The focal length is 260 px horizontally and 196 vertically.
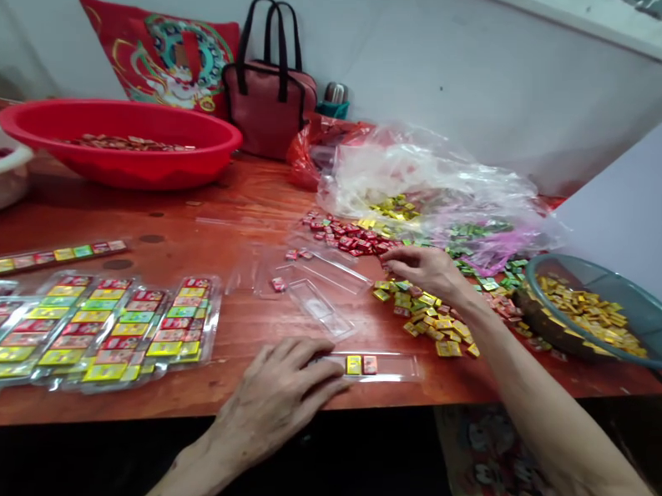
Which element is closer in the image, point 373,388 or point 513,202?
point 373,388

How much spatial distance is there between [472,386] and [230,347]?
0.995 feet

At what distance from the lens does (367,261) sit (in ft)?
1.51

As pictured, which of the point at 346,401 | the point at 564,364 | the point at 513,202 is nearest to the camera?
the point at 346,401

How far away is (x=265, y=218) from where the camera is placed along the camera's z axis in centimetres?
53.1

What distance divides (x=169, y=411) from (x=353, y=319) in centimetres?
21.6

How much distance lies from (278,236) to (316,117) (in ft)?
1.41

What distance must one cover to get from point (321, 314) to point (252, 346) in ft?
0.31

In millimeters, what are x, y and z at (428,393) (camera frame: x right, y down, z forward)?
(116, 231, 291)

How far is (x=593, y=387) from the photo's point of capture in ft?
1.04

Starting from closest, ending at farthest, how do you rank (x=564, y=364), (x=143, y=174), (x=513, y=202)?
(x=564, y=364) → (x=143, y=174) → (x=513, y=202)

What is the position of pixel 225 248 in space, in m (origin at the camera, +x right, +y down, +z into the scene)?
(-0.165, 0.002, 0.450)

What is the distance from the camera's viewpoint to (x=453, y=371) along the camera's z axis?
31.5 centimetres

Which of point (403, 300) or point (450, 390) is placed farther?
point (403, 300)

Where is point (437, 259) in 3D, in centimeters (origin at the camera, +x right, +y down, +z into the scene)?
(13.7, 2.0, 31.9)

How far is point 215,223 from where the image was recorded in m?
0.50

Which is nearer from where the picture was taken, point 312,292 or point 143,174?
point 312,292

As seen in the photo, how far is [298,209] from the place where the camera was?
0.57 metres

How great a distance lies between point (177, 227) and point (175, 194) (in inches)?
5.39

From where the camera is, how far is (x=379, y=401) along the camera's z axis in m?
0.28

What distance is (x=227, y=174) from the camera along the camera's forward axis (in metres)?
0.66

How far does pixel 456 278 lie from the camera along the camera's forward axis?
0.30 m

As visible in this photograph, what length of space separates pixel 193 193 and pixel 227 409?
0.51 metres
